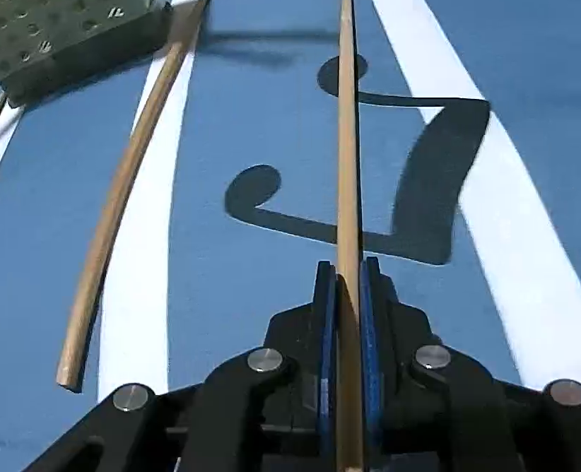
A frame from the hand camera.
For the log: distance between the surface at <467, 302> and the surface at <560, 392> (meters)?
0.057
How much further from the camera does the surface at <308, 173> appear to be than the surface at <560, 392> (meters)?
0.096
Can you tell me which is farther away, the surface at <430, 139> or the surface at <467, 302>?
surface at <430, 139>
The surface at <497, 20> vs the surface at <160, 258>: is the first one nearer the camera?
no
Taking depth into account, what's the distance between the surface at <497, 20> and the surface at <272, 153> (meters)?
0.135
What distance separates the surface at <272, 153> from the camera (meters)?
0.170
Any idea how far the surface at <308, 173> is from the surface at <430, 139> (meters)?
0.048
